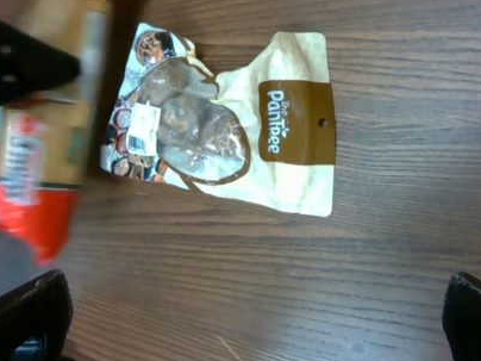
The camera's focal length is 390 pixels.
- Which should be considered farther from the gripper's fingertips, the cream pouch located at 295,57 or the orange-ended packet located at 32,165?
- The orange-ended packet
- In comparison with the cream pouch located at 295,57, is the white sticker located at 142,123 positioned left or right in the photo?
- Left
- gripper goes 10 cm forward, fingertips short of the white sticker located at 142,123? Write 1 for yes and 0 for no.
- 1
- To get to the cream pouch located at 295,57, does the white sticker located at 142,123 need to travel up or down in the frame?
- Up
